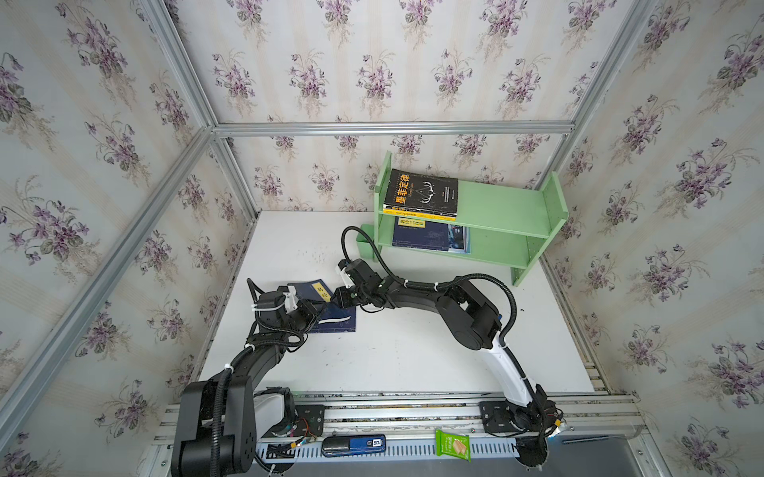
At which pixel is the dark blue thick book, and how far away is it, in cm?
(426, 234), 97.7 cm
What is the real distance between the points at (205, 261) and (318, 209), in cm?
47.8
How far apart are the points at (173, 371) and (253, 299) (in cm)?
36.0
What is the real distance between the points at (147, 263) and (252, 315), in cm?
30.4
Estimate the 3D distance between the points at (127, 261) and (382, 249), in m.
0.730
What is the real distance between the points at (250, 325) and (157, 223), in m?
0.334
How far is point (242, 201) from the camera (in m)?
1.165
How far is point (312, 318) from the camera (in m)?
0.777
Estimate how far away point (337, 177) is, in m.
1.183
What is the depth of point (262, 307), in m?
0.682
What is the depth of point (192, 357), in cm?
86.8
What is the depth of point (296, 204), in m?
1.246
